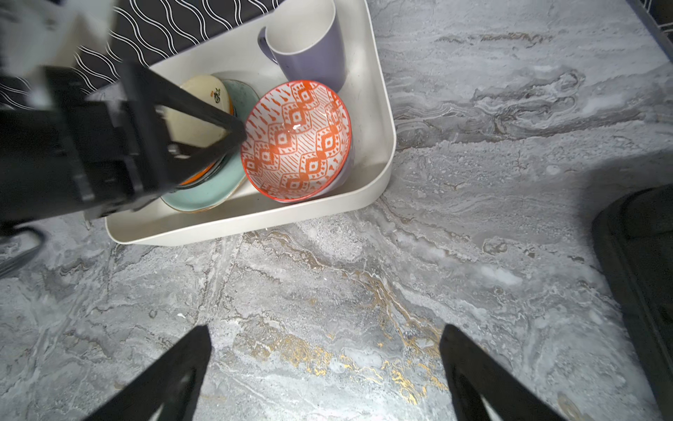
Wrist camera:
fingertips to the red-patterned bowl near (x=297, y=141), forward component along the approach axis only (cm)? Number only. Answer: 25.3
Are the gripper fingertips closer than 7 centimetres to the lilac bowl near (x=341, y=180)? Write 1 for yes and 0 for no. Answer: 0
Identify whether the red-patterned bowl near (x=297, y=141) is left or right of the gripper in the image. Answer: left
